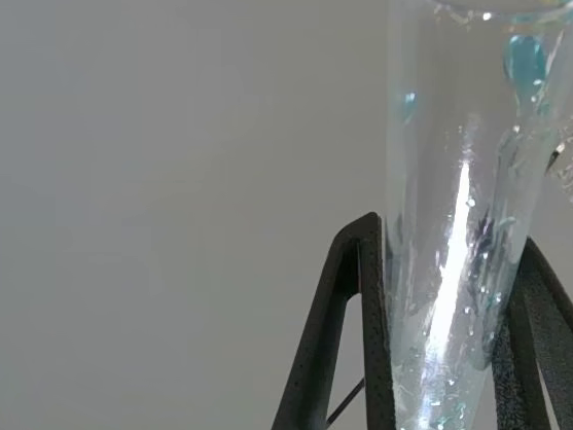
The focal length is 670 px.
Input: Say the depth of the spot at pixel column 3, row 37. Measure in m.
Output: 0.485 m from the camera.
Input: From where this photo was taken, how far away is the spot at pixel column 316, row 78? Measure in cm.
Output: Looks like 42.2 cm.
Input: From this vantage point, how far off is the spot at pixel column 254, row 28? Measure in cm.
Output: 43.1 cm, roughly.
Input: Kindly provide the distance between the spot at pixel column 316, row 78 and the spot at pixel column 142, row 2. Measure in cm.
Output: About 12.5 cm apart.
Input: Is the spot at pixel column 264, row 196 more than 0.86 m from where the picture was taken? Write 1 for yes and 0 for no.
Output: 0
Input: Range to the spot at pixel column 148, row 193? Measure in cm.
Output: The camera is 46.1 cm from the spot at pixel column 148, row 193.
